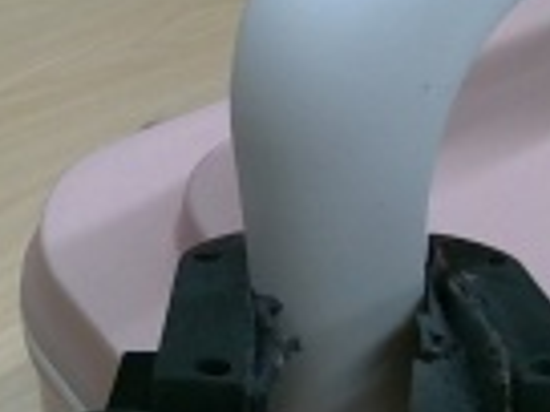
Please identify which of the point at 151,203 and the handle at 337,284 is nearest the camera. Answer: The handle at 337,284 is closest.
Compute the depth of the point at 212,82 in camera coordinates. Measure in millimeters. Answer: Approximately 412mm.
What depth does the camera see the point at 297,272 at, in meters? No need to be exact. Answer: The point at 297,272 sits about 0.09m away.
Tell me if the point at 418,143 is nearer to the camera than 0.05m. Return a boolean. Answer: false
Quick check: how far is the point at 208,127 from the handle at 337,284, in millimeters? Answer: Around 112mm, point to point.
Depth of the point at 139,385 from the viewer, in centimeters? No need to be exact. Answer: The point at 139,385 sits about 8cm away.
